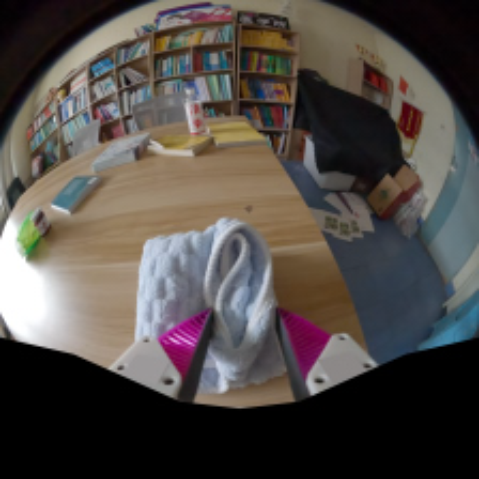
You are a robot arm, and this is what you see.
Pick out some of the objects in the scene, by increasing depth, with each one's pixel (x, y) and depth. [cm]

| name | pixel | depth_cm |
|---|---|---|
| gray book stack | [125, 150] | 53.4 |
| white bottle | [195, 116] | 56.1 |
| yellow book | [170, 144] | 57.7 |
| yellow book | [234, 133] | 64.1 |
| gray chair | [167, 107] | 113.5 |
| black cloth | [353, 135] | 130.4 |

